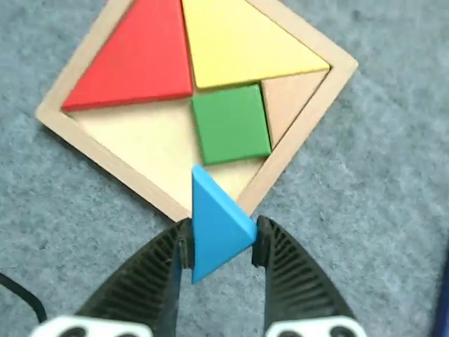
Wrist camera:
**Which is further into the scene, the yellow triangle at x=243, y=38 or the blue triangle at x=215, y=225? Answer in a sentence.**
That would be the yellow triangle.

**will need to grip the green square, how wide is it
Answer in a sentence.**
I'd estimate 1.4 inches.

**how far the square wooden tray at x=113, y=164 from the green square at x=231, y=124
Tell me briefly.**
About 2.5 inches.

